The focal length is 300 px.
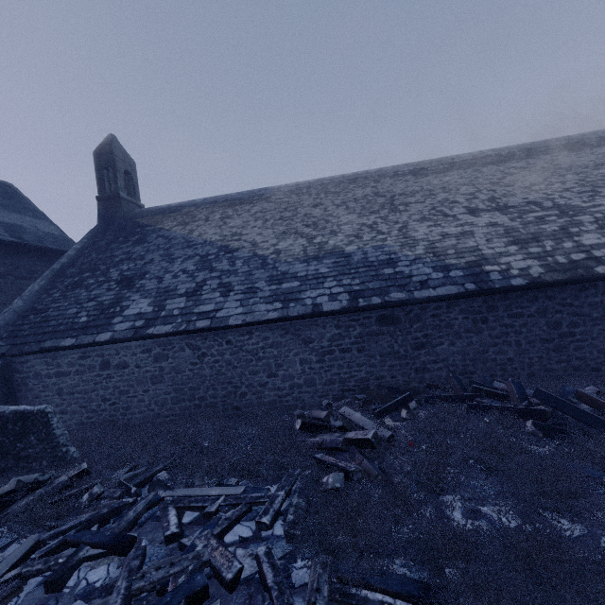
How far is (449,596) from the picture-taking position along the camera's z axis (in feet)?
9.25

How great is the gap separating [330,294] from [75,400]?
830cm

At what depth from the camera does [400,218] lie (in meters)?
10.9

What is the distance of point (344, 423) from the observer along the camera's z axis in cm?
604

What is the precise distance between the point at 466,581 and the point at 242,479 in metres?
3.80

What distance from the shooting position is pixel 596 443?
454 cm

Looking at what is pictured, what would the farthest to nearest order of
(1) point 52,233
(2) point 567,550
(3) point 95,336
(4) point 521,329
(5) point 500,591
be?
1. (1) point 52,233
2. (3) point 95,336
3. (4) point 521,329
4. (2) point 567,550
5. (5) point 500,591

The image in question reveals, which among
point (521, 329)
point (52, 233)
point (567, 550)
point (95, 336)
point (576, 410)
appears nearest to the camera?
point (567, 550)

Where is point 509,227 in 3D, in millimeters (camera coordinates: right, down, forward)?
(6516, -2360, 9500)

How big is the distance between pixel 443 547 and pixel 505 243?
27.9 ft

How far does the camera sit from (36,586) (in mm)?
3791

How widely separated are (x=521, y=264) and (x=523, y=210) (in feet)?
10.3

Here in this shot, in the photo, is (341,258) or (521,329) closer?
(521,329)

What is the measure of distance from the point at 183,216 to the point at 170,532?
12.8 meters

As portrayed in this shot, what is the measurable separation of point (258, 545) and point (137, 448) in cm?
450

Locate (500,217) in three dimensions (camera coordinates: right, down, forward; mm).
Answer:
(6547, -2797, 10000)

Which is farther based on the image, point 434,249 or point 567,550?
point 434,249

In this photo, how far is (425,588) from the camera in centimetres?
292

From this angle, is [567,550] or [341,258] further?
[341,258]

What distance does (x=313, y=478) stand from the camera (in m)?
4.89

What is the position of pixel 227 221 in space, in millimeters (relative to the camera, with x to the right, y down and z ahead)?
(-3230, -3473, 13000)

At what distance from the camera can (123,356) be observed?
29.4 feet

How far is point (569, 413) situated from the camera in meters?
5.60
